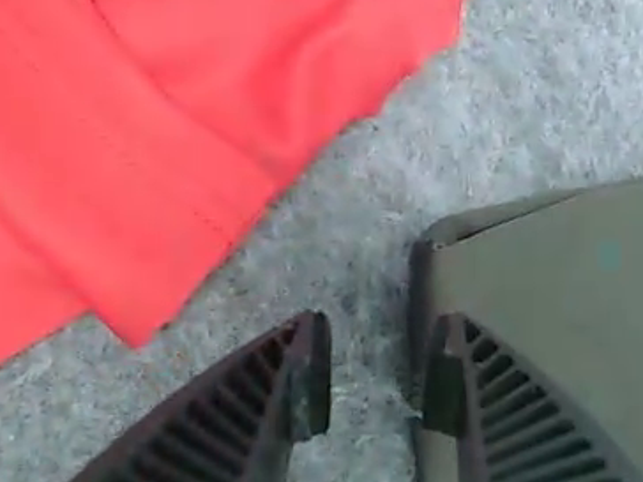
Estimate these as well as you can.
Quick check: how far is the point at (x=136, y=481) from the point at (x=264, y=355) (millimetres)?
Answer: 35 mm.
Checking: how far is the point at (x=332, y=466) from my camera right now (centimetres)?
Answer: 22.8 cm.
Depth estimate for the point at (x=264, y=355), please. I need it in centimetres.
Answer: 12.7 cm.
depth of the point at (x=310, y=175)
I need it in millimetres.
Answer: 226 mm.
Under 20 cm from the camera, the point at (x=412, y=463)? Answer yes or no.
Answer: No.
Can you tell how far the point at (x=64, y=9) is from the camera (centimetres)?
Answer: 17.6 cm.
